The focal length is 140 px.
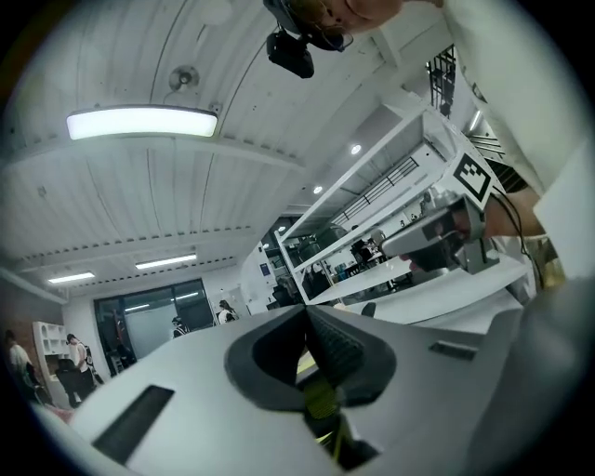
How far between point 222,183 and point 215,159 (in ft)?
1.442

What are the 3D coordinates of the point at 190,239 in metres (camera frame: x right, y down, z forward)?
(-2.090, 0.032, 2.281)

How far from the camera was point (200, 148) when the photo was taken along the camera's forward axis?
3.356ft

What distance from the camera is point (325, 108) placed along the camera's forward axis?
1436 mm

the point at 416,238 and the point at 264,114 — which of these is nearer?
the point at 416,238

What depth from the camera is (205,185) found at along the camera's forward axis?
1650 mm

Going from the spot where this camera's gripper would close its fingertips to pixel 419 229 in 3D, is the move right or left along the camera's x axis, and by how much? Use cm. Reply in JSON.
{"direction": "right", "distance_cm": 16.2}

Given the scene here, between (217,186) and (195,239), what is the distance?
4.176 feet

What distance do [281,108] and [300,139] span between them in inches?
24.63

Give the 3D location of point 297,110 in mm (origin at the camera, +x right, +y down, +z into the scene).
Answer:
(-23, -1559, 1364)

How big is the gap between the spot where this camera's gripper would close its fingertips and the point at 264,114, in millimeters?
1865

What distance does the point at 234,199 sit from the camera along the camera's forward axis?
2.238 metres

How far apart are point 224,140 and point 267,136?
0.545m

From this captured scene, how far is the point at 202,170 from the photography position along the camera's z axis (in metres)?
1.425

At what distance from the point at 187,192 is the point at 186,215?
0.479 m

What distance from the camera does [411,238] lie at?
0.573 feet

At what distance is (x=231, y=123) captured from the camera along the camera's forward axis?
1.145 m

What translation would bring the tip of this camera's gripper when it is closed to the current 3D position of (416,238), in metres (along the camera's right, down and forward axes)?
(0.161, -0.052, 0.059)

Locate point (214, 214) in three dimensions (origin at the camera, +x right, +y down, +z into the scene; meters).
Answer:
(-1.519, -0.417, 2.254)

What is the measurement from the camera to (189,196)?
63.72 inches

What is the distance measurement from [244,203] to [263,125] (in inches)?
56.87

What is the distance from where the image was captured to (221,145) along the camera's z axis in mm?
1167
